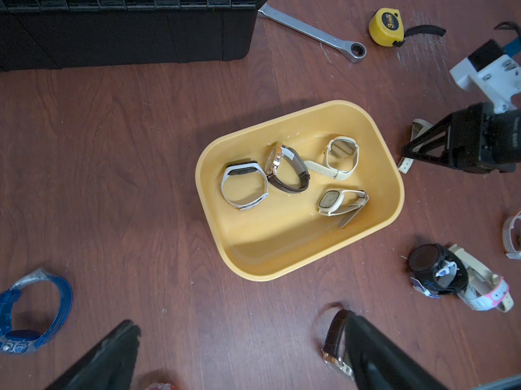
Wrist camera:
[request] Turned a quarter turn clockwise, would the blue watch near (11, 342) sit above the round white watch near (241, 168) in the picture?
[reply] yes
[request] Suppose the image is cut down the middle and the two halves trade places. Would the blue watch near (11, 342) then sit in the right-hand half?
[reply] yes
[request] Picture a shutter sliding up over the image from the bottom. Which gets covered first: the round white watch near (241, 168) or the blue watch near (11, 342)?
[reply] the blue watch
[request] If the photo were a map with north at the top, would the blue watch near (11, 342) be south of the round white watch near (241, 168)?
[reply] yes
